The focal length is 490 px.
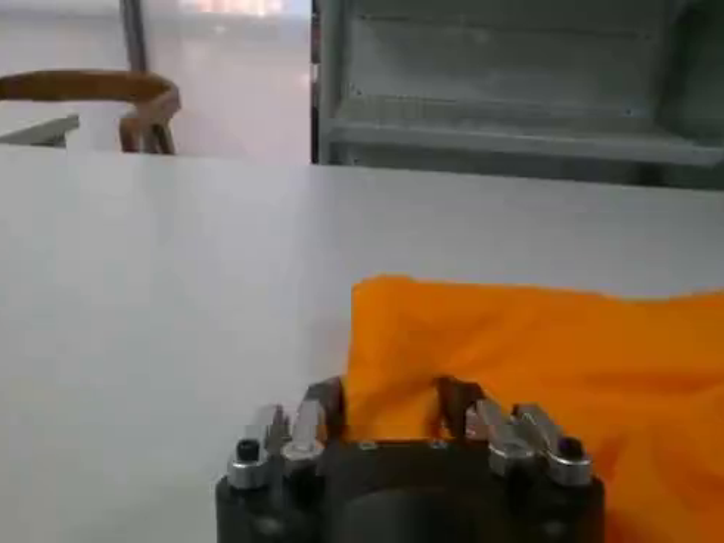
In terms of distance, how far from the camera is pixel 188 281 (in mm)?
325

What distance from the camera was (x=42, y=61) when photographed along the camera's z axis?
66.15 inches

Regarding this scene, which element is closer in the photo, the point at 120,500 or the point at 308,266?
the point at 120,500

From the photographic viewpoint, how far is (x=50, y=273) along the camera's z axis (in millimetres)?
325

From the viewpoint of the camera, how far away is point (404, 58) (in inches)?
54.19

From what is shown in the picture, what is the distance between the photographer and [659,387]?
0.776ft

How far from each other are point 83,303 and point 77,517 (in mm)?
156

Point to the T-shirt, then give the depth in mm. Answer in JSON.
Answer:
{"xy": [584, 369], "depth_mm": 239}

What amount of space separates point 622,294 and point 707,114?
115.9 cm

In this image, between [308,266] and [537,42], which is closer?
[308,266]

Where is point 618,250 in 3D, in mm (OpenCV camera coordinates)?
(211, -17, 397)

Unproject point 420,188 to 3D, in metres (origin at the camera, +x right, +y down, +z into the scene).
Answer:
(0.062, -0.088, 0.516)

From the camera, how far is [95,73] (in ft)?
4.939

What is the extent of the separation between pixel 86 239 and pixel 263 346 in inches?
7.99

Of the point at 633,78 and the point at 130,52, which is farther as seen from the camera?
the point at 130,52

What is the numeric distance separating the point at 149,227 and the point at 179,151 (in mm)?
1518

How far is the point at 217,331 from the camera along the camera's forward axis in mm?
275

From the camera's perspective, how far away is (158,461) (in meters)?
0.194
